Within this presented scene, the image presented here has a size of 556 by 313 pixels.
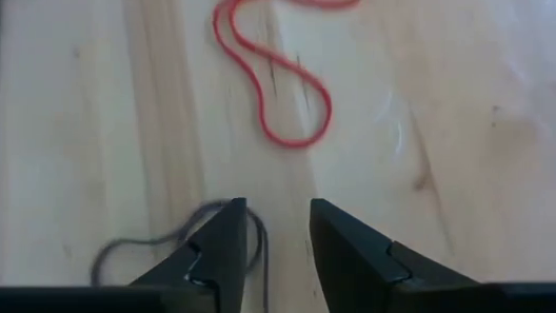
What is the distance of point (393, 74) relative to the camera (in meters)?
0.149

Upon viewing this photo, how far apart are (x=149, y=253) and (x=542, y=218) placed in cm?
14.9

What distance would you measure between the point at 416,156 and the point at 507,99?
44 millimetres

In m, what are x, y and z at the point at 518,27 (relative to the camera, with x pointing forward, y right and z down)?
(0.152, 0.102, -0.055)

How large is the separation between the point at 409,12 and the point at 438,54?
0.078 feet

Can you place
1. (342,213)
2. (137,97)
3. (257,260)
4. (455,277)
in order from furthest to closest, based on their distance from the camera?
1. (137,97)
2. (257,260)
3. (342,213)
4. (455,277)

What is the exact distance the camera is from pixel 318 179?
0.139 meters

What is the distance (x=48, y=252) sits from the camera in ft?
0.444

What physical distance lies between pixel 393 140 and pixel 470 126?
1.21 inches

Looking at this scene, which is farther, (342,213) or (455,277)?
(342,213)

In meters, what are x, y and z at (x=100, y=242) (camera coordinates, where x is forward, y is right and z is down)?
(0.136, -0.073, 0.036)

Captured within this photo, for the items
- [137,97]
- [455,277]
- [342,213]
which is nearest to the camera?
[455,277]

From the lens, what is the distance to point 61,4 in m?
0.168

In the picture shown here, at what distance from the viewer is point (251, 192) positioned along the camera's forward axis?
13.8cm

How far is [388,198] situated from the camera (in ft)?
0.446

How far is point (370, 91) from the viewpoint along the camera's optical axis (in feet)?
0.485

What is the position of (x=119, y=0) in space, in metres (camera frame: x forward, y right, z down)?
(0.166, -0.080, -0.078)

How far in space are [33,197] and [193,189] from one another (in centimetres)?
7.2

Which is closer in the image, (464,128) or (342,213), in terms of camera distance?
(342,213)

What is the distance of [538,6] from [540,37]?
1.5 centimetres

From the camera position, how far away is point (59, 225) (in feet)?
0.453

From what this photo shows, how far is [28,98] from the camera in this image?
0.506 ft

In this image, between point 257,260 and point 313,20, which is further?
point 313,20
